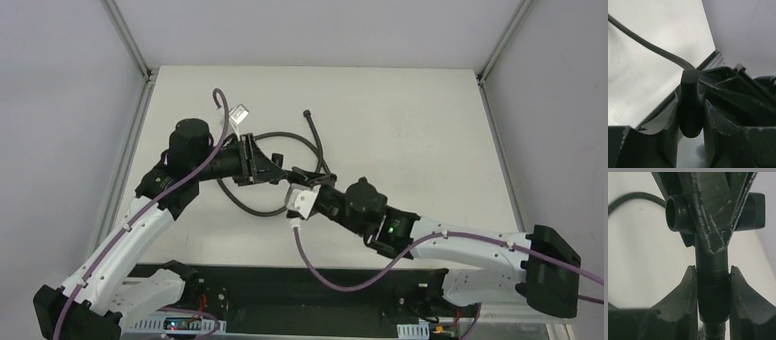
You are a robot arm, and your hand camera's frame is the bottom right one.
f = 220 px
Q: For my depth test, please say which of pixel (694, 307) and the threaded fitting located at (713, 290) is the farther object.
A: the threaded fitting located at (713, 290)
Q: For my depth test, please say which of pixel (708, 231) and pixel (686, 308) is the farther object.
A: pixel (708, 231)
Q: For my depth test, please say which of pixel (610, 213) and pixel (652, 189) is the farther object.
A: pixel (652, 189)
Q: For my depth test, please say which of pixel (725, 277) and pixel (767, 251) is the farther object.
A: pixel (767, 251)
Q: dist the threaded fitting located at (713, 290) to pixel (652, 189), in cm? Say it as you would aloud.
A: forty-one centimetres
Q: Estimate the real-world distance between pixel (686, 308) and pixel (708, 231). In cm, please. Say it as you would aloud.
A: five centimetres
